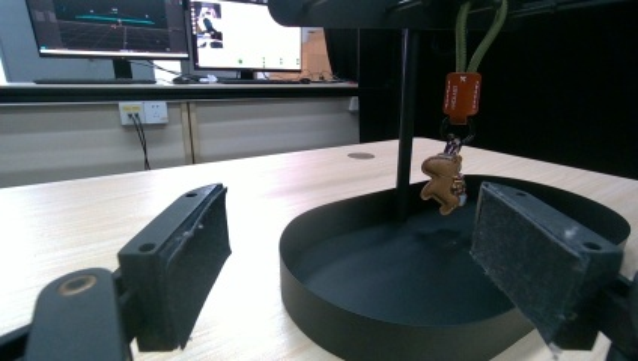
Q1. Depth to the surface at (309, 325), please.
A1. Around 174 mm.

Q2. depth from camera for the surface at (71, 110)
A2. Around 1177 mm.

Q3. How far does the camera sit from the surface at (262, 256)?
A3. Around 261 mm.

